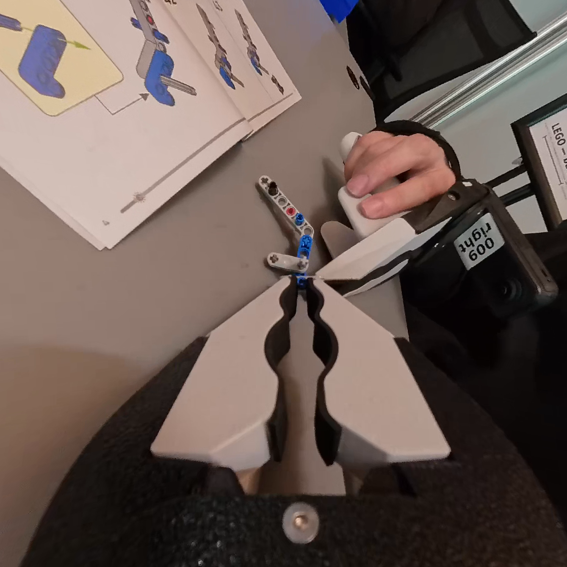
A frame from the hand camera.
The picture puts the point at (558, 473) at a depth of 19.8cm.
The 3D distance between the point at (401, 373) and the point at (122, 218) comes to 11.2cm.
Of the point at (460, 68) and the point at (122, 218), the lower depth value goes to the point at (122, 218).
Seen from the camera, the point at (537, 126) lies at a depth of 58.2cm.
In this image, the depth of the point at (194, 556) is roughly 4.3cm.
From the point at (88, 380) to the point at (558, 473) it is 30.4cm.
